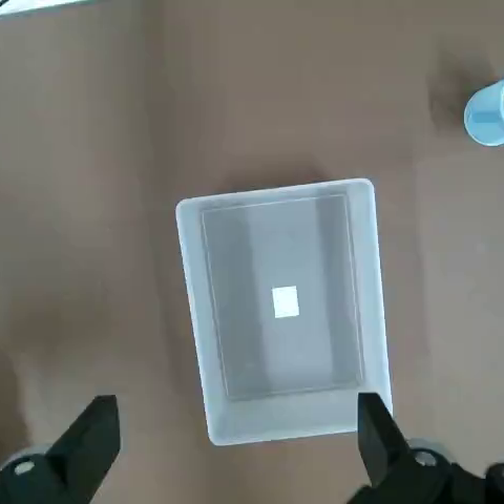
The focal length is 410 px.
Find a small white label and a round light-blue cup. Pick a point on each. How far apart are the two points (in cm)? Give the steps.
Small white label: at (285, 302), depth ≈ 60.3 cm
Round light-blue cup: at (494, 114), depth ≈ 50.1 cm
Gap across the image ≈ 35.4 cm
Depth gap = 60.3 − 50.1 = 10.2 cm
Distance = √(gap across the image² + depth gap²) = √(35.4² + 10.2²) = 36.8 cm
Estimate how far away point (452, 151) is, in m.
0.573
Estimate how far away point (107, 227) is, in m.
0.593
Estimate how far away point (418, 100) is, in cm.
56.5
